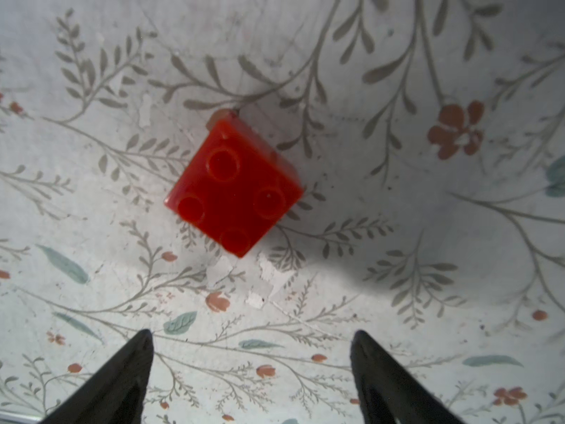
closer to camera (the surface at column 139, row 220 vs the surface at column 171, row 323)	the surface at column 139, row 220
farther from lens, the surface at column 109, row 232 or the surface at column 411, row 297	the surface at column 411, row 297
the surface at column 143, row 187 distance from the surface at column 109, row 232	3 centimetres
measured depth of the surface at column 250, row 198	7 centimetres
